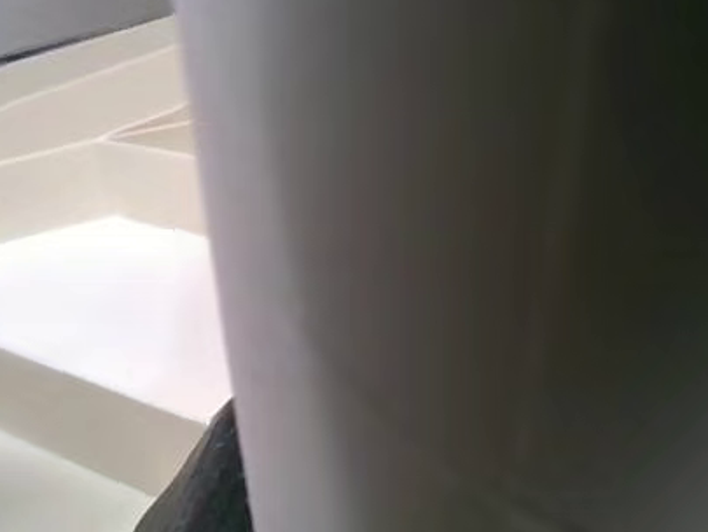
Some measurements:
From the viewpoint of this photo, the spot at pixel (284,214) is 53 mm away.
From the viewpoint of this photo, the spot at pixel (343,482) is 57 mm away.
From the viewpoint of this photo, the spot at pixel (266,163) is 53 mm away.
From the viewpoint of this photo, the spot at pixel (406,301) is 49 mm away.
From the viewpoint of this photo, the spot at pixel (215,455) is 69 mm away.
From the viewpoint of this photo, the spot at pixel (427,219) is 46 mm away.
